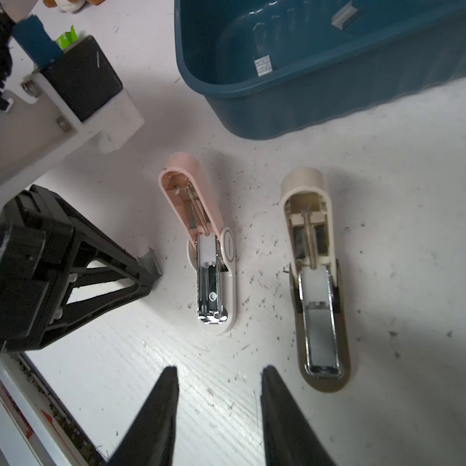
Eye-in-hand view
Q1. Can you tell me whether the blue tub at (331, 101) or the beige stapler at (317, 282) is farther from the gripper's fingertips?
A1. blue tub

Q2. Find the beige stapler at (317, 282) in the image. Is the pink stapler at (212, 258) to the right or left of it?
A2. left

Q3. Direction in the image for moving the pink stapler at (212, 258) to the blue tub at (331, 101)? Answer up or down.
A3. up

